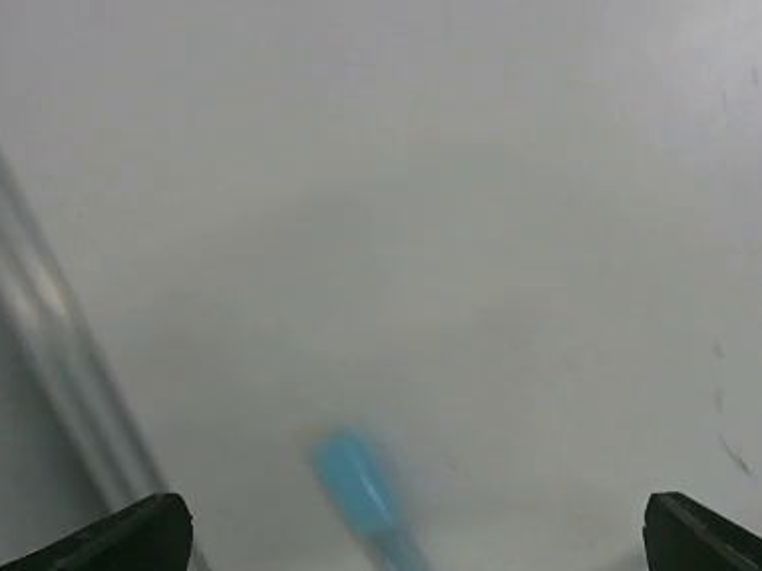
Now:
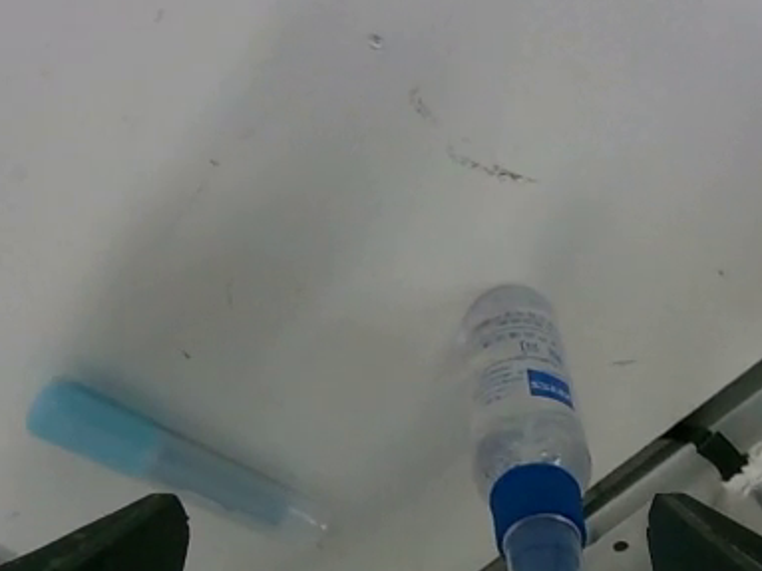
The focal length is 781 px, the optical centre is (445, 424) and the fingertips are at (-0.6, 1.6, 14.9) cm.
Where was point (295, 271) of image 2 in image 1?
[567, 454]
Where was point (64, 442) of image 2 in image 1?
[322, 482]
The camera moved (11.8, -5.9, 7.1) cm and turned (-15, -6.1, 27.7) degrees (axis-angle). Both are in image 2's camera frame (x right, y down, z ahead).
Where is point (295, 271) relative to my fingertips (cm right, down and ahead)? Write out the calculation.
Match in image 1: (567, 454)
Lens distortion: small
Without the rotation = (567, 454) rotated by (15, 6.1, -27.7) degrees = (606, 167)
Shift in x = 606 − 295 = 311 px
Pixels from centre = 606 − 445 = 161 px
Depth = (focal length × move right − pixels from centre × move ahead) ÷ shift = (781 × 11.8 − 161 × 7.1) ÷ 311 = (9215.8 − 1143.1) ÷ 311 = 8072.7 ÷ 311 = 26.0 cm
Right of the camera = (x − centre x) × depth ÷ focal length = (295 − 445) × 26.0 ÷ 781 = -5.0 cm
Down from the camera = (y − centre y) × depth ÷ focal length = (271 − 424) × 26.0 ÷ 781 = -5.1 cm
From the fingertips = (right, down, depth) − fingertips = (-5.0, -5.1, 26.0) − (-0.6, 1.6, 14.9) = (-4.4, -6.7, 11.1) cm
Would closing now pinch that exact spot? no
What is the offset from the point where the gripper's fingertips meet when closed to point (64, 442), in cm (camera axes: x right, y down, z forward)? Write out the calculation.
Match in image 1: (322, 482)
Lens distortion: small
Without the rotation = (322, 482) rotated by (15, 6.1, -27.7) degrees = (395, 315)
Shift in x = 395 − 64 = 331 px
Pixels from centre = 395 − 445 = -50 px
Depth = (focal length × move right − pixels from centre × move ahead) ÷ shift = (781 × 11.8 − (-50) × 7.1) ÷ 331 = (9215.8 − (-355)) ÷ 331 = 9570.8 ÷ 331 = 28.9 cm
Right of the camera = (x − centre x) × depth ÷ focal length = (64 − 445) × 28.9 ÷ 781 = -14.1 cm
Down from the camera = (y − centre y) × depth ÷ focal length = (442 − 424) × 28.9 ÷ 781 = 0.7 cm
From the fingertips = (right, down, depth) − fingertips = (-14.1, 0.7, 28.9) − (-0.6, 1.6, 14.9) = (-13.5, -0.9, 14.0) cm
Would closing now pinch that exact spot? no
